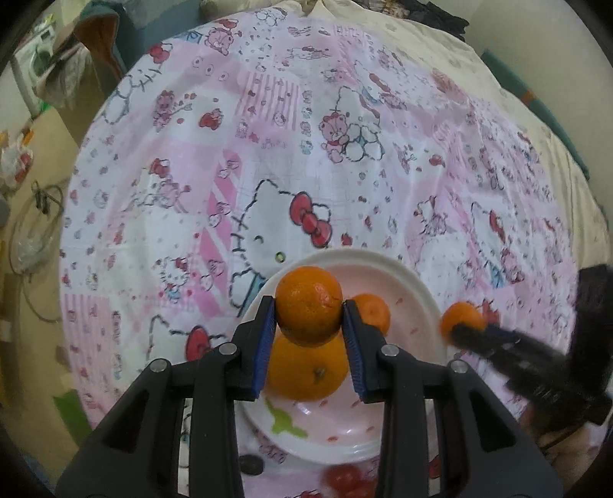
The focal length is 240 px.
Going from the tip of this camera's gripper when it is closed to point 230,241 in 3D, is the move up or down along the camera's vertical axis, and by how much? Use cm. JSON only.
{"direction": "up", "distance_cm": 3.8}

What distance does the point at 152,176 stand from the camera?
0.181 metres

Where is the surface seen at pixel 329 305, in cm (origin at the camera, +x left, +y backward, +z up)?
(-1.0, -11.1, -2.9)

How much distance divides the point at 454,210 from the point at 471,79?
2.741 ft

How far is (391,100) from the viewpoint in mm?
341

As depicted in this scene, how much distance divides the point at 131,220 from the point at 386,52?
633 millimetres

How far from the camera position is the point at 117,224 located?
17.3 cm

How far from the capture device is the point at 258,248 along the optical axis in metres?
0.209

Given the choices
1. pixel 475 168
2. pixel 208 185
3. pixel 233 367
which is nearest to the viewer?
pixel 233 367

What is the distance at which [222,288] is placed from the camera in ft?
0.598

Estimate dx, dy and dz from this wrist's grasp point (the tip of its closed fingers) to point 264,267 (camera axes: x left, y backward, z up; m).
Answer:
(0.038, -0.074, 0.016)

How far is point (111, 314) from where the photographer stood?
150 millimetres

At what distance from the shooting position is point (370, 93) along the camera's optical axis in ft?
1.121

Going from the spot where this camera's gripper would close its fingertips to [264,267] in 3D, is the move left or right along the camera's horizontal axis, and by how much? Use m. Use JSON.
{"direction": "left", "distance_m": 0.038}

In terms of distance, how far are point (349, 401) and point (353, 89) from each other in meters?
0.391

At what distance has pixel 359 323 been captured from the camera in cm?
9.5

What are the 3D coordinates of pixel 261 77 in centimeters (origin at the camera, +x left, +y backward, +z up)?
(6.5, -26.8, 23.7)

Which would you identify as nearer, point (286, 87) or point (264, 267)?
point (264, 267)

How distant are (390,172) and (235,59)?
0.269 meters

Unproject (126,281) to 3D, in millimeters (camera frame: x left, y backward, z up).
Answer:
(155, -156, -30)

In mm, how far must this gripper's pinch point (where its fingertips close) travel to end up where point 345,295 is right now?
92

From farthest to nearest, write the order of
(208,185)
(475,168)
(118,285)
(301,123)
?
(475,168) > (301,123) > (208,185) > (118,285)

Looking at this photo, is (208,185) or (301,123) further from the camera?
(301,123)

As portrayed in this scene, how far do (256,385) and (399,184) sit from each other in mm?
278

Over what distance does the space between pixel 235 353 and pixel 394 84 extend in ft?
1.706

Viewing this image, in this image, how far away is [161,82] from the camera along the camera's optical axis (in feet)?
0.602

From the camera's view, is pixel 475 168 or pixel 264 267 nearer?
pixel 264 267
